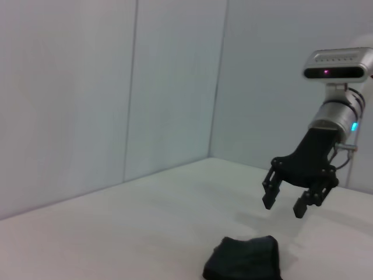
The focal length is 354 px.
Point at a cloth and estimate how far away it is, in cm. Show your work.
Pixel: (245, 260)
Endpoints: (209, 258), (279, 258)
Apparent span = 279 - 209 = 70 px
Physical span ≈ 9.6 cm
Depth = focal length * physical span / apparent span = 354 * 9.6 / 70 = 48.5 cm
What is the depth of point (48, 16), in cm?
53.3
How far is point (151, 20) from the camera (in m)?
0.728
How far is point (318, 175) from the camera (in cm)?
46.0
